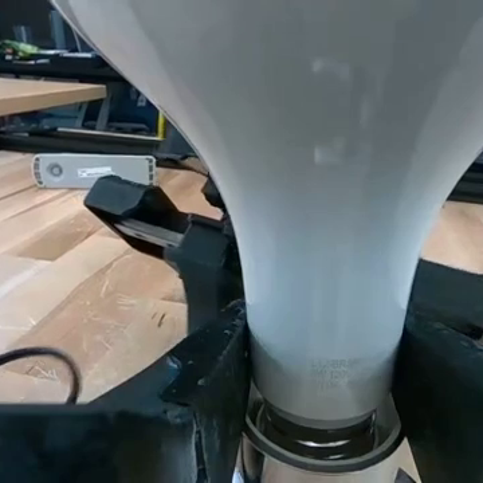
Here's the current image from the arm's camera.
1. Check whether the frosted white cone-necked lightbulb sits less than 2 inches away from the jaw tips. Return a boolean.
False
